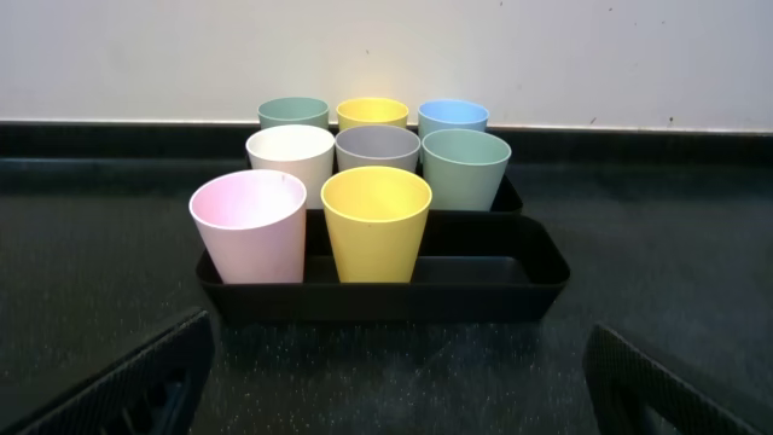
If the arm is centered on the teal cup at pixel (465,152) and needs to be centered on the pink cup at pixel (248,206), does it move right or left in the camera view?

Left

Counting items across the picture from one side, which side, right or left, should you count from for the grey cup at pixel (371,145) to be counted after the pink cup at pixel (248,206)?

Left

